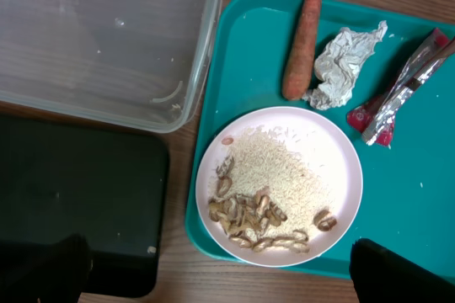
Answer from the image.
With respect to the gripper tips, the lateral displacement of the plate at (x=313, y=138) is 0.104 metres to the right.
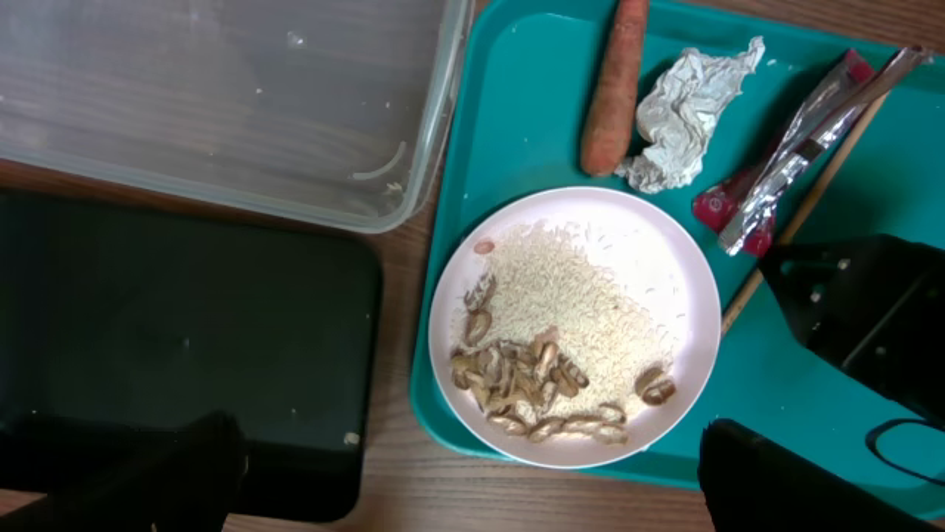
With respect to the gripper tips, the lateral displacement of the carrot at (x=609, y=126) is 0.078 metres to the right.
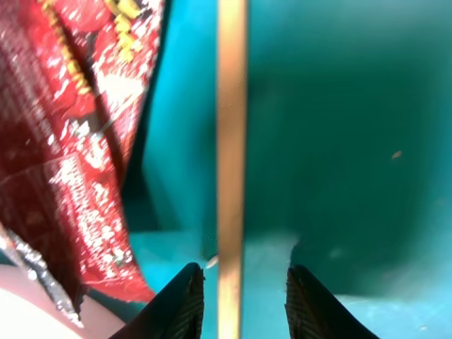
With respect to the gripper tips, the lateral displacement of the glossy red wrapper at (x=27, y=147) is 0.055 metres to the left.
